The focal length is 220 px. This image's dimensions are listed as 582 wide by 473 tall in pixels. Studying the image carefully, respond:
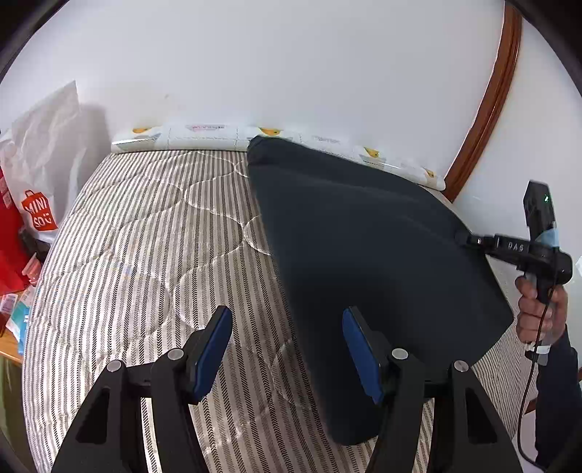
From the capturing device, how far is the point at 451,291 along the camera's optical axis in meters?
0.173

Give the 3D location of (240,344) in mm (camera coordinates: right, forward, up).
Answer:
(-36, 163, -73)

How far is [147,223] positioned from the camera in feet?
0.711

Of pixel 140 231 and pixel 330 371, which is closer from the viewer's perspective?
pixel 330 371

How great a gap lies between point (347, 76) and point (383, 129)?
0.166 m

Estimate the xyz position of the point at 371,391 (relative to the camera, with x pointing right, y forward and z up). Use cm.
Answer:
(3.1, 6.5, -5.1)

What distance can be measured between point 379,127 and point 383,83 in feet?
0.376

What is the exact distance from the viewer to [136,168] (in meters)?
0.275

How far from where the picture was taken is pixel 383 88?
0.359 m

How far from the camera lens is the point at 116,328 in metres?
0.139

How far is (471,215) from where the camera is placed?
1.849 feet

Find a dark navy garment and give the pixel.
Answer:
(364,255)

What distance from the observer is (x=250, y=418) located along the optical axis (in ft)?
0.410

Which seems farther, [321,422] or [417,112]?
[417,112]

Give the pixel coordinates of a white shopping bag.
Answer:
(40,215)

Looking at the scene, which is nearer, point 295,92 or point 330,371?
point 330,371

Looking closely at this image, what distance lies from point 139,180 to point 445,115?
0.741 meters

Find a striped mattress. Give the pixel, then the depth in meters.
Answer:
(146, 255), 0.193 meters

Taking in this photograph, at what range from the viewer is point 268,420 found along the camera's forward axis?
0.126m

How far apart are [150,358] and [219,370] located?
56 millimetres
